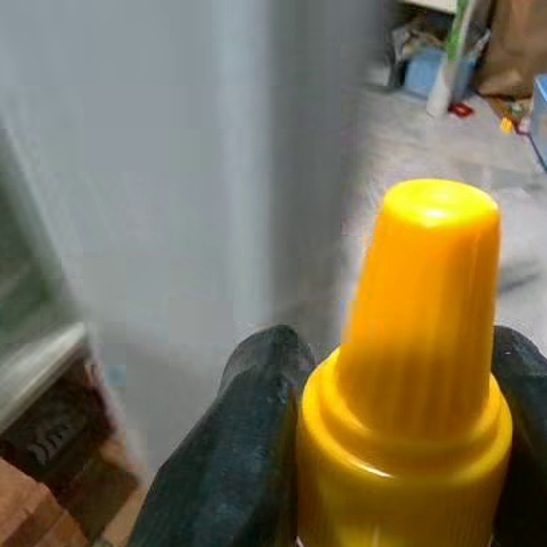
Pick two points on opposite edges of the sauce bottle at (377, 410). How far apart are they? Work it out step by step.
True size ≈ 2.7 cm
Edges: (301, 408), (509, 416)
Apparent size = √((509 − 301)² + (416 − 408)²) = 208 px
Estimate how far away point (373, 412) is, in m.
0.063
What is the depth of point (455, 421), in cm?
6.2
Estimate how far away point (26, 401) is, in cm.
68.9
